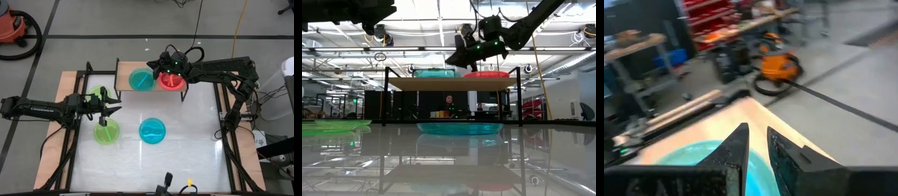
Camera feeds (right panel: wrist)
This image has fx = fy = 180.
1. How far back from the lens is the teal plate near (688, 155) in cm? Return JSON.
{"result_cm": 20.9}
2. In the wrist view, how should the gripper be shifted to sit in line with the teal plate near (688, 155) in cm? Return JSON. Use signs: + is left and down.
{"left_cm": 6.9, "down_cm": 8.1}
